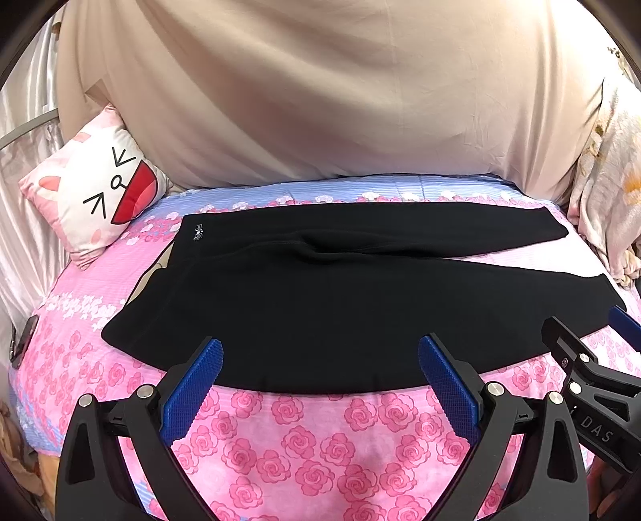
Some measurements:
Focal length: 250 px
please estimate depth for the pants seen at [341, 305]
A: 52.6 cm
B: 28.3 cm
C: 98.0 cm
D: 182.3 cm
B: 28.3 cm

the depth at point [406, 456]?
A: 4.3 cm
B: 30.7 cm
C: 15.9 cm
D: 8.3 cm
C: 15.9 cm

More than 27 cm between the camera and point [281, 132]?
A: No
B: Yes
B: Yes

What's the distance to point [513, 228] from the camera position?
A: 19.9 cm
B: 74.5 cm
C: 144.3 cm
D: 38.5 cm
D: 38.5 cm

Depth to point [309, 100], please.
A: 21.8 cm
B: 112.3 cm
C: 37.7 cm
D: 65.1 cm
C: 37.7 cm

